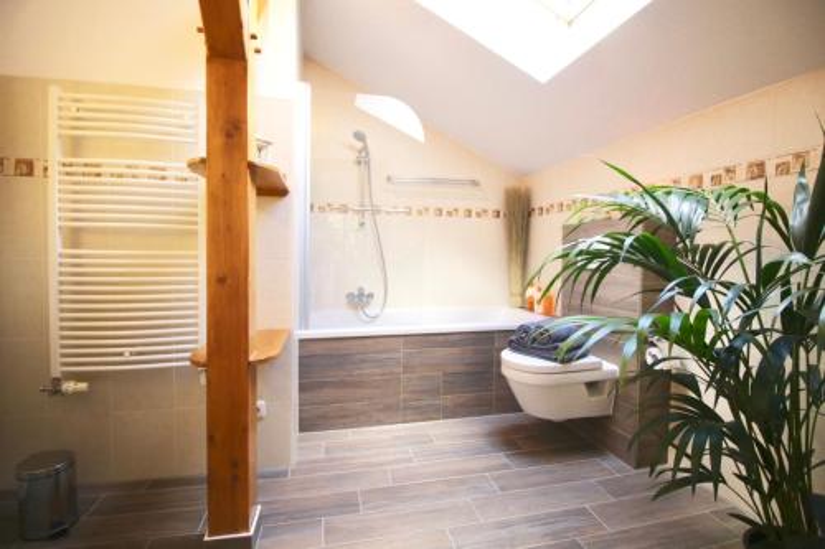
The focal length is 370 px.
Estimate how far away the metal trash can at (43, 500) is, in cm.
137.8
